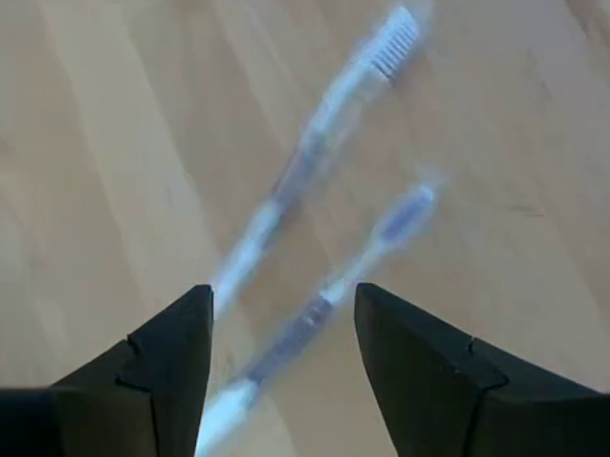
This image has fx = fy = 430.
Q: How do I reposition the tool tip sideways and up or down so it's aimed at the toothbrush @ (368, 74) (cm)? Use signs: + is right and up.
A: (4.9, 5.3)
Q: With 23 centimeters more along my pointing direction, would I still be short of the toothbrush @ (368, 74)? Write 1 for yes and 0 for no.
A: 0
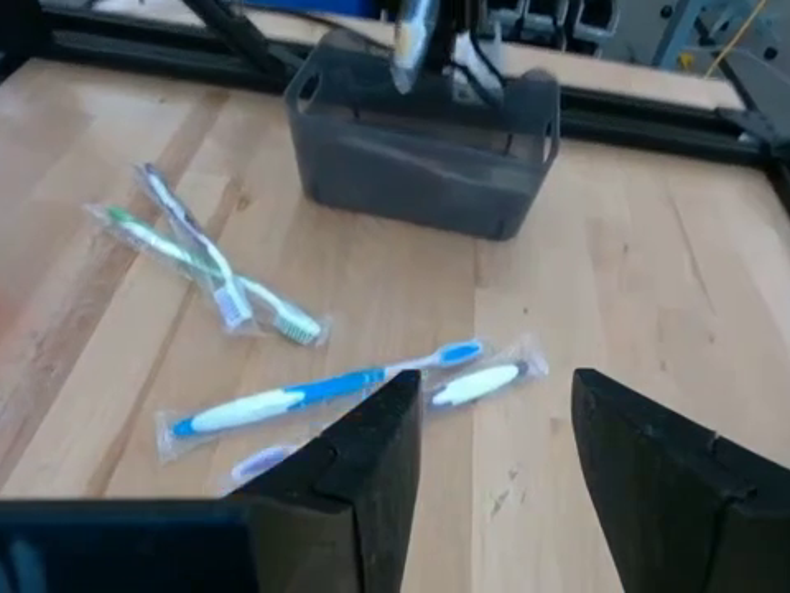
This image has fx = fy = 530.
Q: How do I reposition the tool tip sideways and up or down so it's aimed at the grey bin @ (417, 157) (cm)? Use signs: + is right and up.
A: (-3.0, 1.8)
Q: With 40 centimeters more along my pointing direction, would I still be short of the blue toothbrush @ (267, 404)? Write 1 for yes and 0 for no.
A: 0
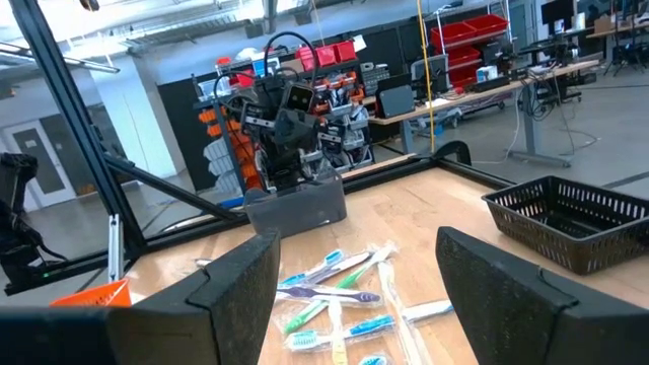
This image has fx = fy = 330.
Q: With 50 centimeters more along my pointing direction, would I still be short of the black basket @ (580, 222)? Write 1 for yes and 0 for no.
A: 0
